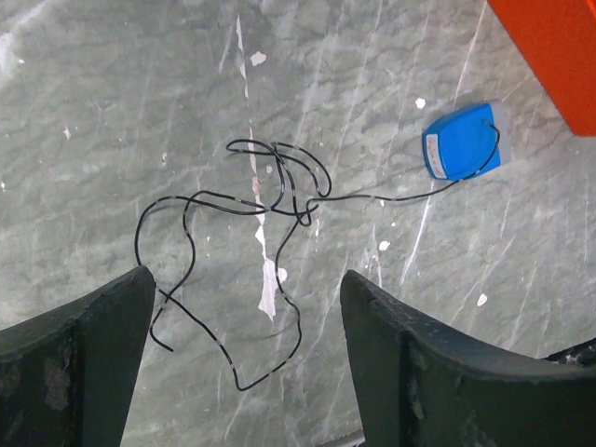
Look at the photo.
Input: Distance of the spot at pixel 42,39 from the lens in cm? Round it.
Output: 17 cm
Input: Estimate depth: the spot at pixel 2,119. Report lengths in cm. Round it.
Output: 17 cm
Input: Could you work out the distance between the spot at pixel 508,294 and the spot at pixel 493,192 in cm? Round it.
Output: 9 cm
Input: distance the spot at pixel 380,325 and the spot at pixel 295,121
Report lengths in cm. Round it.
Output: 16 cm
